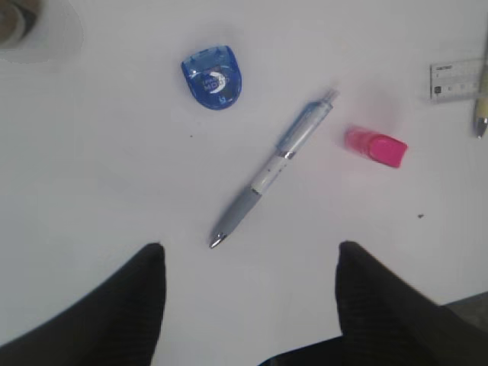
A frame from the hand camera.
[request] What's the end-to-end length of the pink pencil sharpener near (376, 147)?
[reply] 1.8 inches
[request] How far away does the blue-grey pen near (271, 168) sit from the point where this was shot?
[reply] 10.9 inches
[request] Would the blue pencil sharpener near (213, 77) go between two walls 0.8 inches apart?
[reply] no
